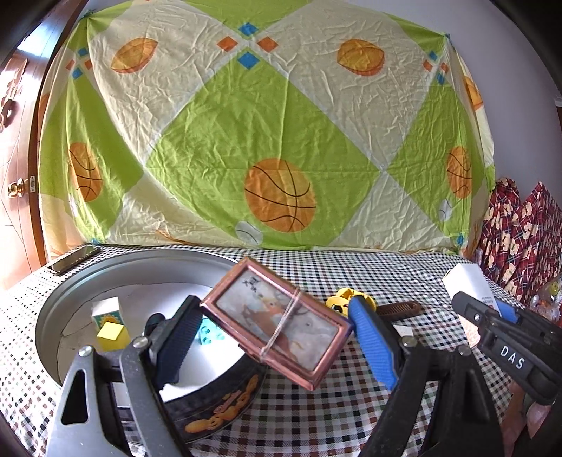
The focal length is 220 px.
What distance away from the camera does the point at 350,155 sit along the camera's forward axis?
0.427 metres

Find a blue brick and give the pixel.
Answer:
(210, 334)

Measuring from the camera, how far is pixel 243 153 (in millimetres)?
410

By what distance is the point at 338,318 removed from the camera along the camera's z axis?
103mm

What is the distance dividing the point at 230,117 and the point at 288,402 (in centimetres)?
46.8

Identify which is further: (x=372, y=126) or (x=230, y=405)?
(x=372, y=126)

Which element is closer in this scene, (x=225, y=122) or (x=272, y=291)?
(x=272, y=291)

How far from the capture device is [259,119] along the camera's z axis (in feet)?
1.277

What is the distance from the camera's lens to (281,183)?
17.27 inches

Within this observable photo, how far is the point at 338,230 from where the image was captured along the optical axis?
487mm

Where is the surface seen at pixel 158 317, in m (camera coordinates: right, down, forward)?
(-0.115, 0.077, 0.182)

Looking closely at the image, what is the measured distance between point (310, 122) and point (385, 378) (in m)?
0.453

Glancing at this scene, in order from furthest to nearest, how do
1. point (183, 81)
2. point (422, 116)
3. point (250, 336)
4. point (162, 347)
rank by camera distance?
1. point (422, 116)
2. point (183, 81)
3. point (250, 336)
4. point (162, 347)

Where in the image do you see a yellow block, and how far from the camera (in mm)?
[110,336], 153 mm

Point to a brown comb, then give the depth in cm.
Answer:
(398, 309), 27.2 cm

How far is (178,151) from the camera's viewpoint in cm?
39.4

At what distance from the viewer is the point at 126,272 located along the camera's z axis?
274mm

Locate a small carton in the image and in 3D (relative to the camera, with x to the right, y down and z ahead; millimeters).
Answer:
[106, 309], at (-197, 82, 186)

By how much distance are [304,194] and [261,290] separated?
0.368 metres

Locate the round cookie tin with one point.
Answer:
(63,302)

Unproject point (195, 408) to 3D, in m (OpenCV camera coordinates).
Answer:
(-0.049, 0.104, 0.096)

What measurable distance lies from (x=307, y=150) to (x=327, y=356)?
41.0 centimetres
